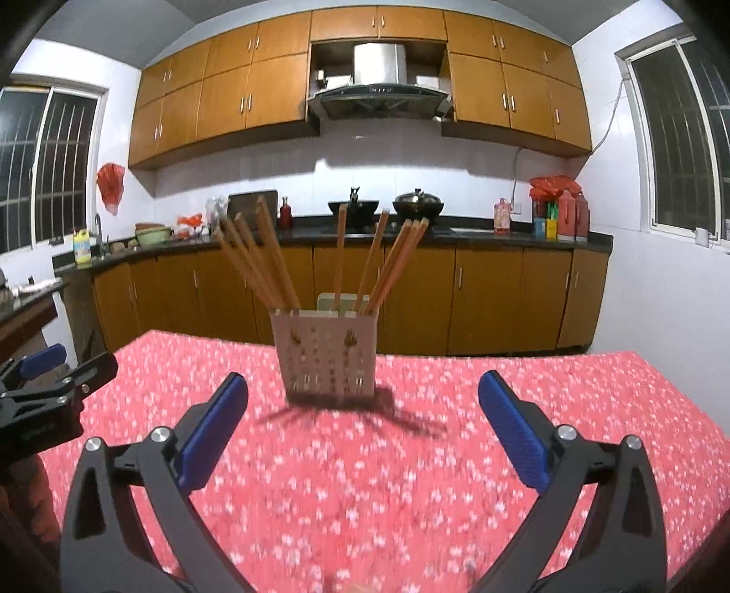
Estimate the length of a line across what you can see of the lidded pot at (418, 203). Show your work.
Actual span ~ 29.9 cm
Edges: (393, 205), (443, 207)
Span in pixels = sqrt((443 - 393)**2 + (207 - 205)**2) = 50 px
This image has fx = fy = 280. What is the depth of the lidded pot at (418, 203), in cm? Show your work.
Depth = focal length * actual span / span in pixels = 280 * 29.9 / 50 = 167.4 cm
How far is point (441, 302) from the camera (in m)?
1.498
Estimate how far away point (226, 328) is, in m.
1.618
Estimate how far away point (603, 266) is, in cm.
135.8
